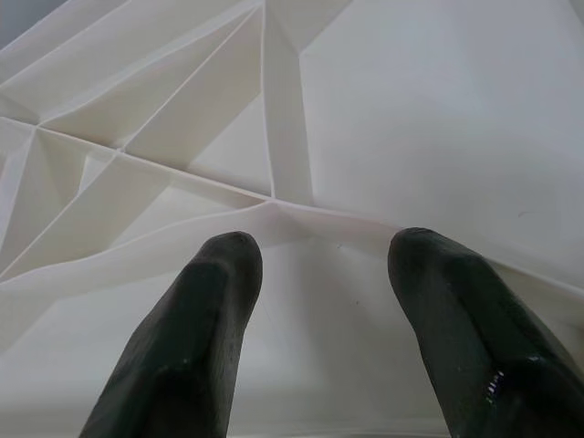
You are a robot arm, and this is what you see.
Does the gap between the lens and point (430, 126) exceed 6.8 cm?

yes

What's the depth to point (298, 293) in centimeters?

approximately 12.1 cm

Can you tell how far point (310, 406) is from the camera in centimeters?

approximately 10.5 cm

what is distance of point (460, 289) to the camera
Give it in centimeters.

approximately 6.7 cm

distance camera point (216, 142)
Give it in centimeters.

approximately 17.8 cm

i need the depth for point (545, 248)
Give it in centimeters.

approximately 10.1 cm

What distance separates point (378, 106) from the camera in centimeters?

approximately 14.7 cm

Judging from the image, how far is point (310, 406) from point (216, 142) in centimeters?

approximately 12.3 cm

